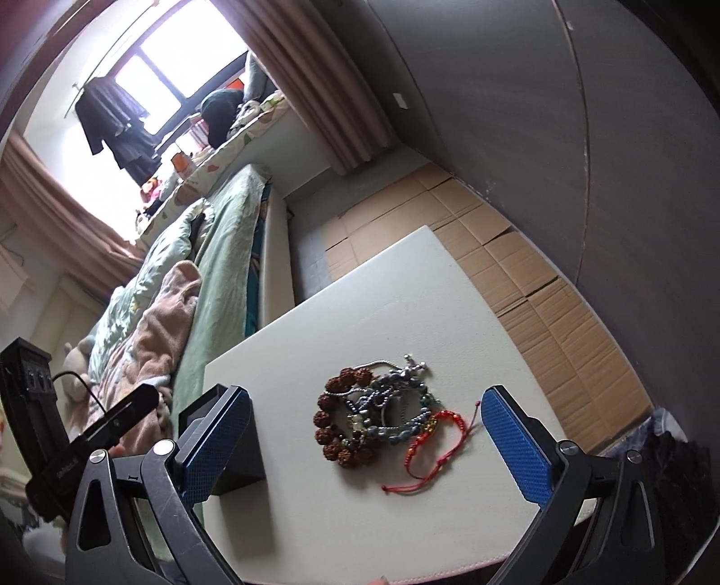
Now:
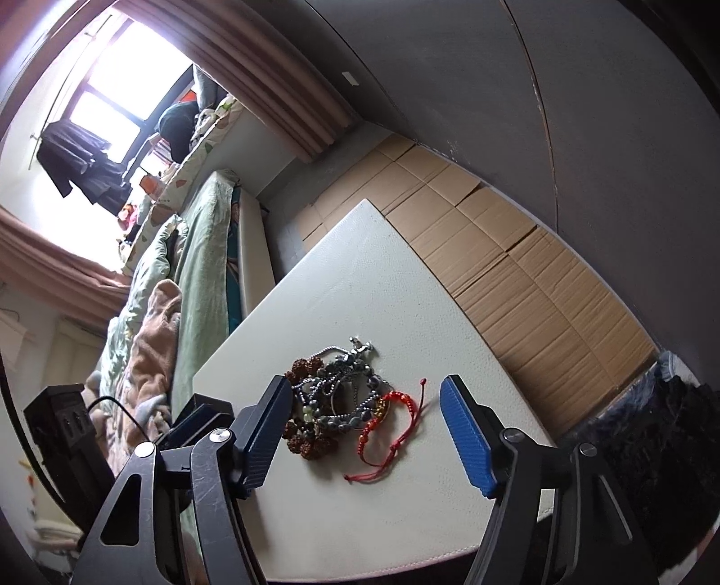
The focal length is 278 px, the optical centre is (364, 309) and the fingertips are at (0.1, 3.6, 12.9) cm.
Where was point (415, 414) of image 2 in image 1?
[465, 433]
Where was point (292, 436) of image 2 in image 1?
[330, 443]
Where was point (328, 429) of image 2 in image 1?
[376, 439]
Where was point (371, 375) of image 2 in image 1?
[425, 392]
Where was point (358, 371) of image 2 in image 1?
[412, 387]
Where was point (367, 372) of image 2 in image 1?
[422, 390]
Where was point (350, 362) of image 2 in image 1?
[407, 377]
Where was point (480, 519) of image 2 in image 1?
[514, 532]
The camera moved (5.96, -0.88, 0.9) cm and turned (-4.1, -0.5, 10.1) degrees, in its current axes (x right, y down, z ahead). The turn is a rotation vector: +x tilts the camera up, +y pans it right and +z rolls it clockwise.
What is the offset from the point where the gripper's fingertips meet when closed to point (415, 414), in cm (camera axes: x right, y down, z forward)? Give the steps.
Match in image 1: (465, 433)
Lens distortion: too large to triangulate
Depth by eye ≈ 19.5 cm
Right of the camera ≈ 3.9 cm
Down from the camera ≈ 7.8 cm
Offset = (right, down, depth) - fingertips = (3.9, 7.8, 19.5) - (0.1, 3.6, 12.9) = (3.8, 4.2, 6.6) cm
Would the fingertips close on that exact spot? no
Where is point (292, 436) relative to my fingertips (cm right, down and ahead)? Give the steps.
Match in image 1: (330, 443)
Lens distortion: too large to triangulate
Depth by eye ≈ 23.9 cm
Right of the camera ≈ -6.8 cm
Down from the camera ≈ 12.1 cm
Offset = (right, down, depth) - fingertips = (-6.8, 12.1, 23.9) - (0.1, 3.6, 12.9) = (-6.9, 8.5, 11.0) cm
Would the fingertips close on that exact spot? no
